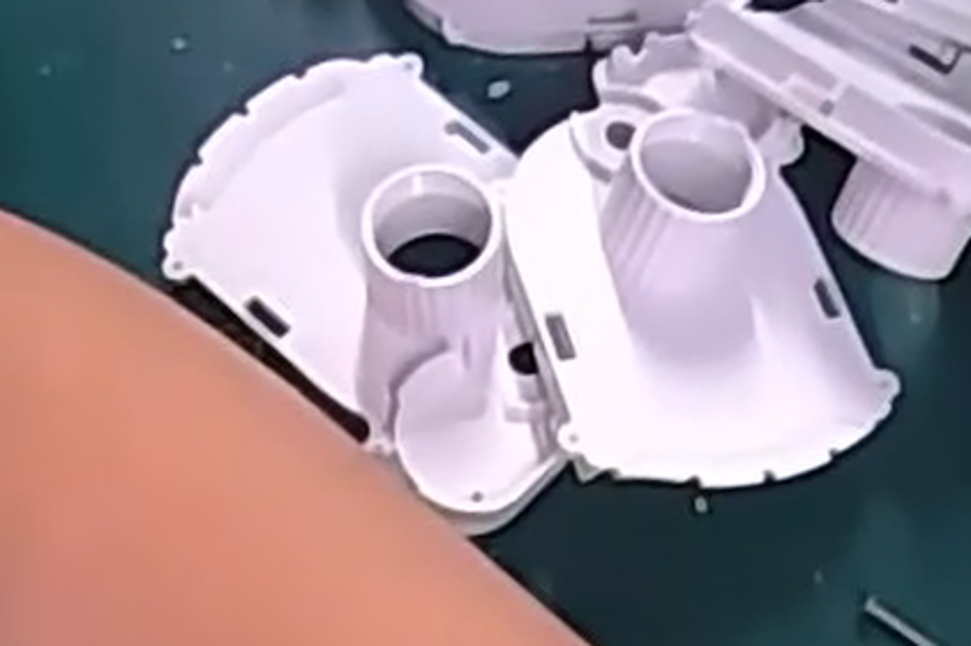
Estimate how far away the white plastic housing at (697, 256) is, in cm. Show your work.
Edge pixels: (602, 85), (810, 472)
Physical span ≈ 8.7 cm
Span in the image = √((810 − 602)² + (472 − 85)²) = 439 px
Focal length ≈ 1770 px
Distance from the camera = focal length × physical span / span in the image = 1770 × 8.7 / 439 = 35.1 cm
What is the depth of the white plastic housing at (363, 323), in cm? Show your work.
Edge pixels: (196, 153), (566, 469)
Physical span ≈ 9.7 cm
Span in the image = √((566 − 196)² + (469 − 153)²) = 487 px
Distance from the camera = focal length × physical span / span in the image = 1770 × 9.7 / 487 = 35.3 cm
